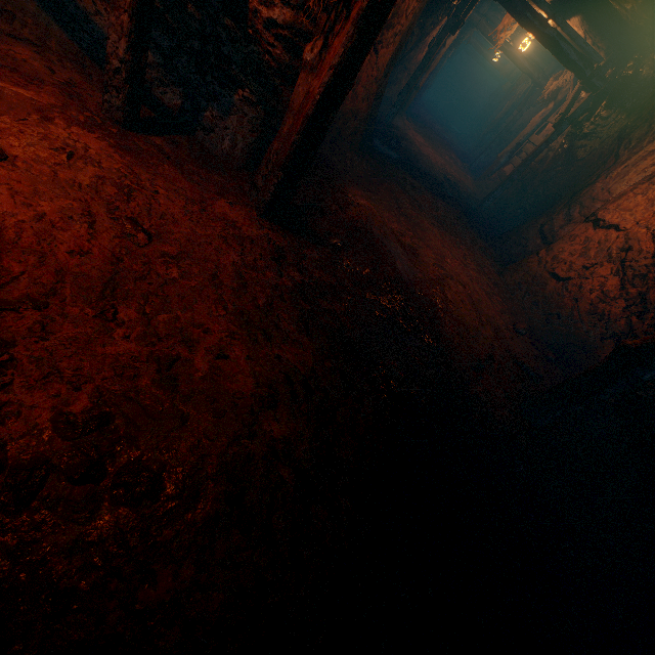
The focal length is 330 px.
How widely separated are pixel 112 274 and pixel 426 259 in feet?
14.4

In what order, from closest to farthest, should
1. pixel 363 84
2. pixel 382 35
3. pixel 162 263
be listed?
1. pixel 162 263
2. pixel 382 35
3. pixel 363 84

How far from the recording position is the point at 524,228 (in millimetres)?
7789

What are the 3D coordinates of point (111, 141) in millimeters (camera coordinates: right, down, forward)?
(-1881, -1614, 2846)

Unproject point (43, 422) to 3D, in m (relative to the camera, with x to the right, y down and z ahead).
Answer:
(-1.36, 0.45, 1.56)

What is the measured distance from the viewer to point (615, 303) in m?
5.14

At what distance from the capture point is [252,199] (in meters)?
3.45

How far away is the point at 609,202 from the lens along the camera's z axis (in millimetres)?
6156

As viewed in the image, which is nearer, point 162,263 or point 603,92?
point 162,263

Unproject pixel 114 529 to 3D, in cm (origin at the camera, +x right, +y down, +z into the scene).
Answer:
(-92, 87, 141)

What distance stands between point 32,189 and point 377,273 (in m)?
3.28

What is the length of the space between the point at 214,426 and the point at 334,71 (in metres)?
2.62

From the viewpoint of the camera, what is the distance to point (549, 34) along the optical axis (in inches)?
319

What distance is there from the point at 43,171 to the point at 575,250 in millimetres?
7720

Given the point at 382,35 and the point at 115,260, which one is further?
the point at 382,35

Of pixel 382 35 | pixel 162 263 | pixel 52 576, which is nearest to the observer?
pixel 52 576

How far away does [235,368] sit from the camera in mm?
2158

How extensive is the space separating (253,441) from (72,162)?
97.7 inches

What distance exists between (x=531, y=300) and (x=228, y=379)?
21.0 ft

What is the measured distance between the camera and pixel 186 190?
10.3ft

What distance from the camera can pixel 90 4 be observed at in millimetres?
3254

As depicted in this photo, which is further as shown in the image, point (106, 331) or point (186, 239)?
point (186, 239)

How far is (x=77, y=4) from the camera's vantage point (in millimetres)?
3254
